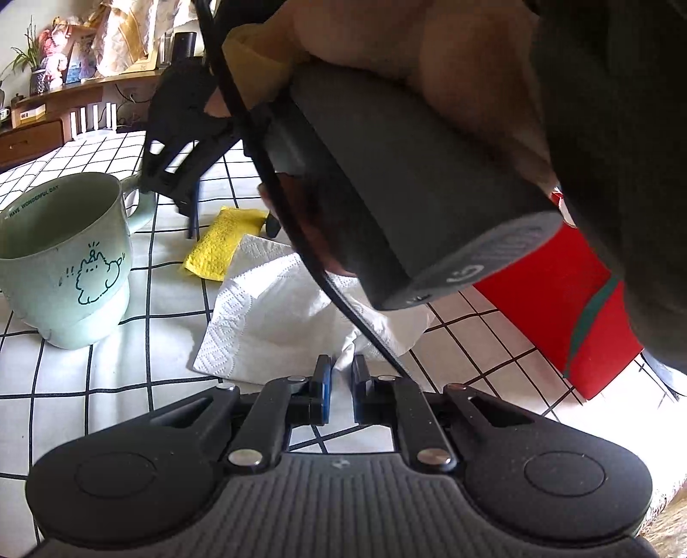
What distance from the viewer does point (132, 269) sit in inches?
7.22

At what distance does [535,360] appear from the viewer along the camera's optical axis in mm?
203

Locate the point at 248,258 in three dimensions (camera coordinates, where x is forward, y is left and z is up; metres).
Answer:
(0.164, 0.048, 0.014)

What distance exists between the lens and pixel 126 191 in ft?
0.480

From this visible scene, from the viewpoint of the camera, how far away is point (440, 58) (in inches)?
1.87

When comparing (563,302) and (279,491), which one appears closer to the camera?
(279,491)

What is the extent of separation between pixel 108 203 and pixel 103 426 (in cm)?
11.4

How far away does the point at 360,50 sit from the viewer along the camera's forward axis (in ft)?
0.188

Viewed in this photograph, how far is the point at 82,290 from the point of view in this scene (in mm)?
107

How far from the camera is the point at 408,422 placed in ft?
0.232

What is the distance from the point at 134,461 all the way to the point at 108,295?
10.4cm

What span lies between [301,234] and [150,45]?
1732 mm

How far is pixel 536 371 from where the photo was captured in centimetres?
19.5

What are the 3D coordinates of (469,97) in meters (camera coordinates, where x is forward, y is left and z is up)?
(0.048, -0.023, 0.034)

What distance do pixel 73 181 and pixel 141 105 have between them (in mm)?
1706

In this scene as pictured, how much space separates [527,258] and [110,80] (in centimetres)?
168.1

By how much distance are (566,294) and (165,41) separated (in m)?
1.813

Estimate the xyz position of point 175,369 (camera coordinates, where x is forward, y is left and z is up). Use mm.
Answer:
(143, 83, -42)

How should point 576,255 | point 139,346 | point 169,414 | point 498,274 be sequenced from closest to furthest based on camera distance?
point 169,414 < point 139,346 < point 576,255 < point 498,274

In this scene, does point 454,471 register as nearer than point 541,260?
Yes

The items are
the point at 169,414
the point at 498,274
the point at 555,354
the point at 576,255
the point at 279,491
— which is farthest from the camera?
the point at 498,274

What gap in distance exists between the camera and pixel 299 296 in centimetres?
16.3

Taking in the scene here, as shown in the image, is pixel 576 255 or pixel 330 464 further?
pixel 576 255
